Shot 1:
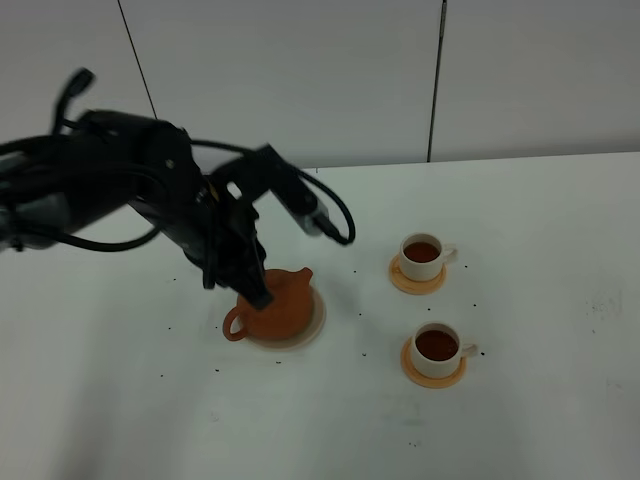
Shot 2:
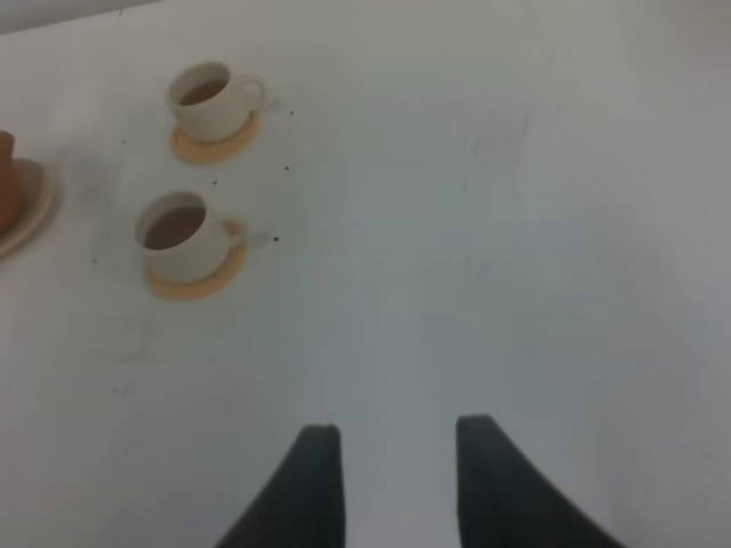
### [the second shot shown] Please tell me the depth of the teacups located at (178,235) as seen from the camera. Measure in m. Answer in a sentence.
The camera depth at the teacups located at (178,235) is 0.497 m.

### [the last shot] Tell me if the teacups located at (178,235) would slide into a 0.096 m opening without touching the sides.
Yes.

